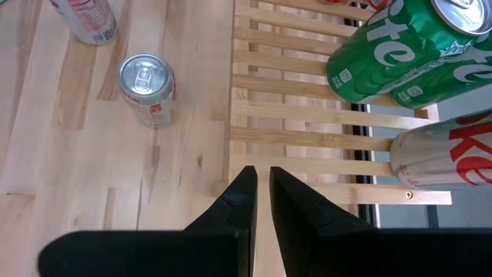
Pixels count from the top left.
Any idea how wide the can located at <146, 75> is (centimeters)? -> 5.6 centimeters
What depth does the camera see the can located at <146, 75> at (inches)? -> 10.9 inches
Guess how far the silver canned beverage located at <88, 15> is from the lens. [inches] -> 12.7 inches
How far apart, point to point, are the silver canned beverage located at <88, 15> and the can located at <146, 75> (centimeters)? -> 13.9 centimeters
